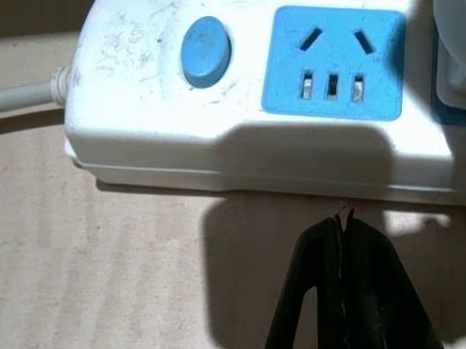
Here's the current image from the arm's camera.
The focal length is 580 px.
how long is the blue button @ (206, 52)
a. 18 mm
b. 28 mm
a
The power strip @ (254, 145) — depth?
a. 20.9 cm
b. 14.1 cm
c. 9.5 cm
b
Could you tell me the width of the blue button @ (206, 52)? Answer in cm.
1.3 cm.
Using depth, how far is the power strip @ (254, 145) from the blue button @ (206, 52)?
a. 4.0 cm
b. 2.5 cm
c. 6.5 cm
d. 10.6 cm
b
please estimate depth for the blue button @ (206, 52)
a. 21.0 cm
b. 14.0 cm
b
